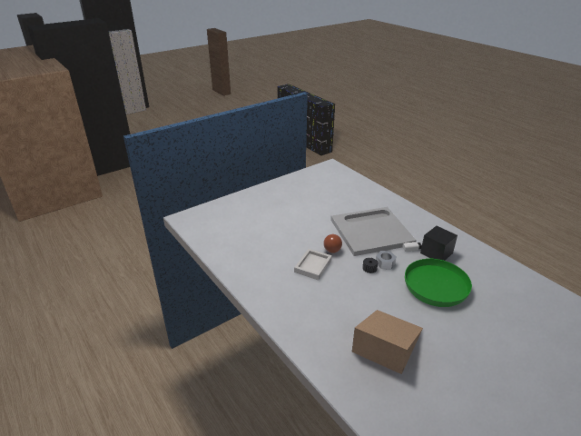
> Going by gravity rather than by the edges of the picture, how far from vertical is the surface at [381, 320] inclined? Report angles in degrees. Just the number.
63
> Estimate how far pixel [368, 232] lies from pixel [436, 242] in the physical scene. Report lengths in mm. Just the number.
163
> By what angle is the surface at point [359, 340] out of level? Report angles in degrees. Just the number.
90
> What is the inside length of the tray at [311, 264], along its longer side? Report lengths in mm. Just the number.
62
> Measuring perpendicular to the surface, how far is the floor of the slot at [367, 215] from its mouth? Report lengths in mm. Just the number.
12
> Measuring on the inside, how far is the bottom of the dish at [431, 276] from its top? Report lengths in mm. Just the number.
16
